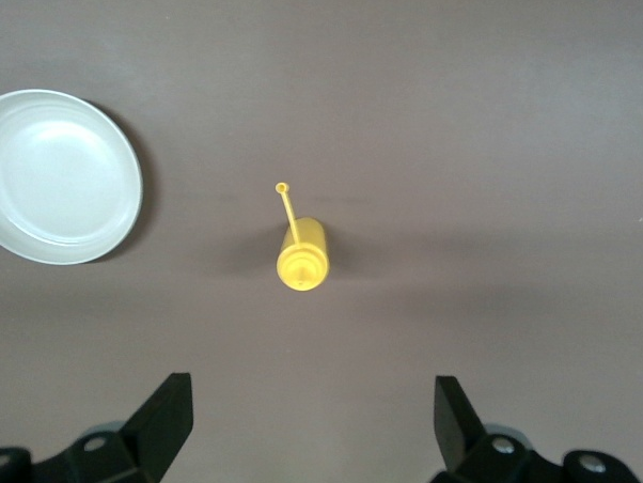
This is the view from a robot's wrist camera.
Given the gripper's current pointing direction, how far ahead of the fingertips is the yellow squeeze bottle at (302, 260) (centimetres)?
21.5 centimetres
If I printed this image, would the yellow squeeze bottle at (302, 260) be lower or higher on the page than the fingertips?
higher
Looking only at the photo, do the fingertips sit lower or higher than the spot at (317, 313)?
lower
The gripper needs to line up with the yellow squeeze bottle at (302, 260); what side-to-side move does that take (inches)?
1.0 inches left
